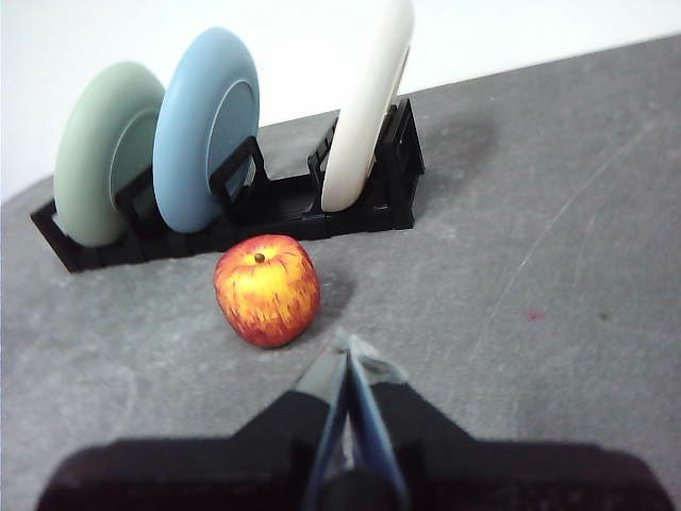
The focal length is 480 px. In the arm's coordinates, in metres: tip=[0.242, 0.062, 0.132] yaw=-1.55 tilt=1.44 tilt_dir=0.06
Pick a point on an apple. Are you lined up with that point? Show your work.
Apple: pixel (265, 290)
Going straight down, the gripper lands: below the picture
Error right in the picture ≈ -0.073 m
Error up in the picture ≈ 0.152 m
Picture right, in the arm's axes = (cos(yaw), sin(yaw)) = (cos(-1.55), sin(-1.55)) = (0.021, -1.000)
Picture up, in the arm's axes = (-sin(yaw), cos(yaw)) = (1.000, 0.021)
Move = error right * picture right + error up * picture up = -0.073 * (0.021, -1.000) + 0.152 * (1.000, 0.021) = (0.150, 0.076) m
New position = tip + move = (0.242, 0.062) + (0.150, 0.076) = (0.392, 0.138) m
Distance to move = sqrt(0.150^2 + 0.076^2) = 0.168 m
Lined up (within 0.02 m)? 0.168 >= 0.02, so no
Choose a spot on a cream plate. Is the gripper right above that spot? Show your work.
Cream plate: pixel (367, 108)
Going straight down, the gripper lands: below the picture
Error right in the picture ≈ 0.015 m
Error up in the picture ≈ 0.247 m
Picture right, in the arm's axes = (cos(yaw), sin(yaw)) = (cos(-1.55), sin(-1.55)) = (0.021, -1.000)
Picture up, in the arm's axes = (-sin(yaw), cos(yaw)) = (1.000, 0.021)
Move = error right * picture right + error up * picture up = 0.015 * (0.021, -1.000) + 0.247 * (1.000, 0.021) = (0.247, -0.010) m
New position = tip + move = (0.242, 0.062) + (0.247, -0.010) = (0.489, 0.052) m
Distance to move = sqrt(0.247^2 + (-0.010)^2) = 0.247 m
Lined up (within 0.02 m)? 0.247 >= 0.02, so no
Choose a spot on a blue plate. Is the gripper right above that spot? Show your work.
Blue plate: pixel (202, 127)
Going straight down, the gripper lands: below the picture
Error right in the picture ≈ -0.123 m
Error up in the picture ≈ 0.297 m
Picture right, in the arm's axes = (cos(yaw), sin(yaw)) = (cos(-1.55), sin(-1.55)) = (0.021, -1.000)
Picture up, in the arm's axes = (-sin(yaw), cos(yaw)) = (1.000, 0.021)
Move = error right * picture right + error up * picture up = -0.123 * (0.021, -1.000) + 0.297 * (1.000, 0.021) = (0.294, 0.129) m
New position = tip + move = (0.242, 0.062) + (0.294, 0.129) = (0.536, 0.191) m
Distance to move = sqrt(0.294^2 + 0.129^2) = 0.321 m
Lined up (within 0.02 m)? 0.321 >= 0.02, so no
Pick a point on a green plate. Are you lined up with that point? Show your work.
Green plate: pixel (100, 148)
Going straight down, the gripper lands: below the picture
Error right in the picture ≈ -0.227 m
Error up in the picture ≈ 0.320 m
Picture right, in the arm's axes = (cos(yaw), sin(yaw)) = (cos(-1.55), sin(-1.55)) = (0.021, -1.000)
Picture up, in the arm's axes = (-sin(yaw), cos(yaw)) = (1.000, 0.021)
Move = error right * picture right + error up * picture up = -0.227 * (0.021, -1.000) + 0.320 * (1.000, 0.021) = (0.315, 0.234) m
New position = tip + move = (0.242, 0.062) + (0.315, 0.234) = (0.557, 0.296) m
Distance to move = sqrt(0.315^2 + 0.234^2) = 0.392 m
Lined up (within 0.02 m)? 0.392 >= 0.02, so no
